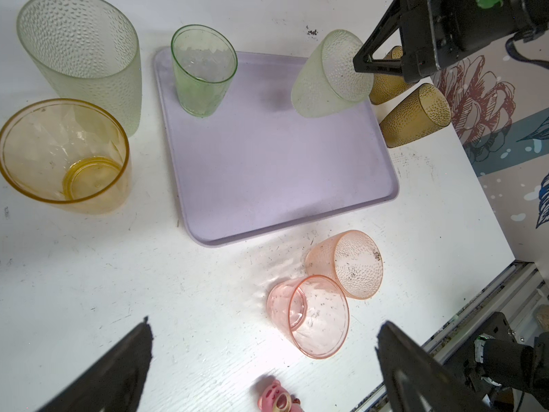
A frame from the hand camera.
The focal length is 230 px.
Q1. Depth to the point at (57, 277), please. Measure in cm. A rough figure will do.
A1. 22

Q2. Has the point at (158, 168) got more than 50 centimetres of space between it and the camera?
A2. Nope

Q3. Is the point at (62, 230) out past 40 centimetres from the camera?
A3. Nope

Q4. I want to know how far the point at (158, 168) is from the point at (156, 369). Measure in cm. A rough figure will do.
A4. 21

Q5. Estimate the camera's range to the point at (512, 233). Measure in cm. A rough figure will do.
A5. 60

